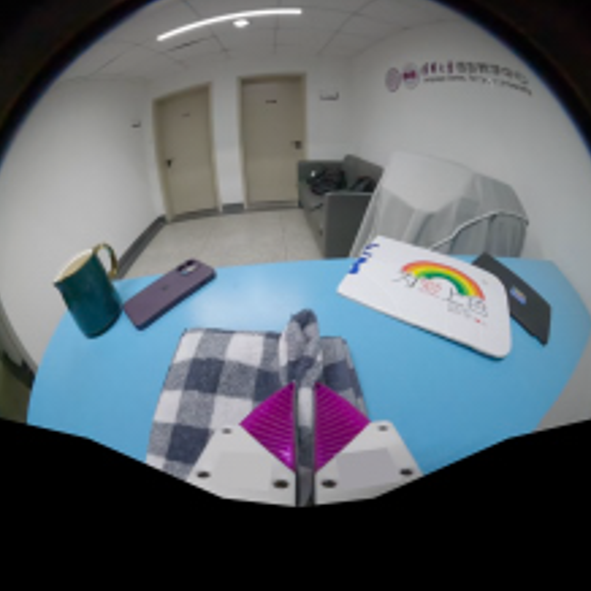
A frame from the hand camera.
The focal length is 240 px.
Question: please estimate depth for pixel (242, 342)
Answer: Roughly 22.4cm.

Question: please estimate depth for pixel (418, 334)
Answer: Roughly 28.0cm.

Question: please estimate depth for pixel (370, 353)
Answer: Roughly 26.2cm.

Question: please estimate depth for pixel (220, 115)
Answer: Roughly 243.6cm.

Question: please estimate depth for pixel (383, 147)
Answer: Roughly 200.8cm.

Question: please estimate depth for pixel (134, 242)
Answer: Roughly 247.6cm.

